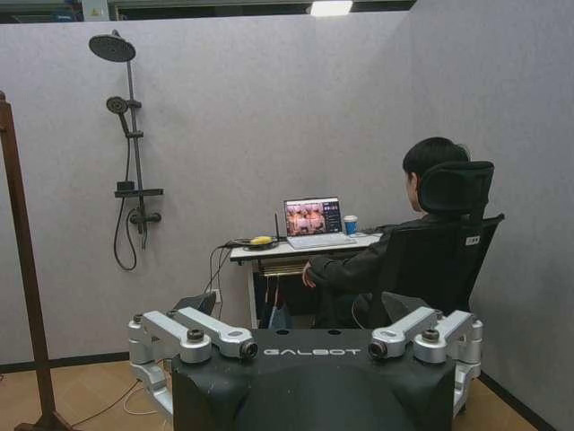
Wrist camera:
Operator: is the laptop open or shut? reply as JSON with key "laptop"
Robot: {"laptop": "open"}
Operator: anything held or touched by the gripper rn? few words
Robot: nothing visible
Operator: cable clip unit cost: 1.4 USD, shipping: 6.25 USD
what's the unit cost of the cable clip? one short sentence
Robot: The cable clip costs 1.4 USD per unit.
Operator: The point at pixel (282,248) and the surface at (244,215): which of them is farther from the lens?
Robot: surface at (244,215)
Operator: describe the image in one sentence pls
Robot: A person in dark clothes sits in a black office chair at a small desk with a laptop, with a wall-mounted shower set on the left and a black and silver Galbot robot in the foreground.
